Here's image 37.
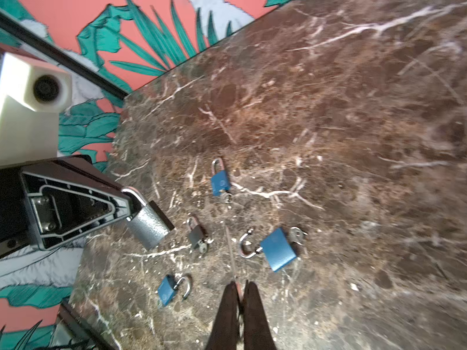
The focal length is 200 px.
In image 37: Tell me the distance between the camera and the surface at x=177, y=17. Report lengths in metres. 0.518 metres.
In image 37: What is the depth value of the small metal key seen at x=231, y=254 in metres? 0.323 metres.
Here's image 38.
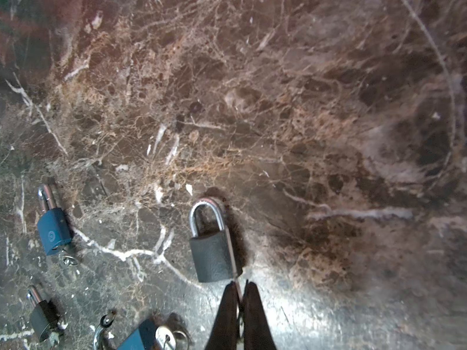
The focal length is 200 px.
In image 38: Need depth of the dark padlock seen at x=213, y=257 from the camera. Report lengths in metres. 0.123 metres.
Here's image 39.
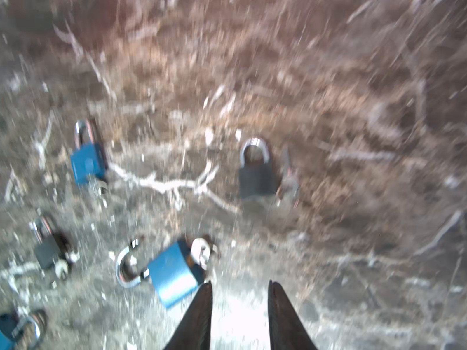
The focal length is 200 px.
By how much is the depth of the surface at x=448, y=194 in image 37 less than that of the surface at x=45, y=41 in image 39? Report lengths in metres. 0.100 metres.
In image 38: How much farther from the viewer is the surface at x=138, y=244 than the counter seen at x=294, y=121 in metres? 0.054 metres.
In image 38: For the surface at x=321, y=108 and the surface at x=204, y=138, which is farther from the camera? The surface at x=204, y=138.
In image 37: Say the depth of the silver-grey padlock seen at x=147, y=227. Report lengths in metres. 0.156 metres.
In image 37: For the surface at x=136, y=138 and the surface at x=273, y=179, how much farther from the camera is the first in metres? 0.332 metres.
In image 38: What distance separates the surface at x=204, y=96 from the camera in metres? 0.140 metres.
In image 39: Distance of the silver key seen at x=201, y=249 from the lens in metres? 0.180 metres.
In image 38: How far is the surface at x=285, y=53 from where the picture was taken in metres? 0.116 metres.
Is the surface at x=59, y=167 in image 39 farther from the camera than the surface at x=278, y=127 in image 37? No.
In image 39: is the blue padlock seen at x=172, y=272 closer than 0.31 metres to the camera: Yes.
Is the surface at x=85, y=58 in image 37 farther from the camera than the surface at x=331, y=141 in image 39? Yes.
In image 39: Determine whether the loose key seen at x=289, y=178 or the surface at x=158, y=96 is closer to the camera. The loose key seen at x=289, y=178.
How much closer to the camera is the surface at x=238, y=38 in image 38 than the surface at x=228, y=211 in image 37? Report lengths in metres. 0.222 metres.
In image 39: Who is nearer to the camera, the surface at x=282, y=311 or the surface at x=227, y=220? The surface at x=282, y=311.
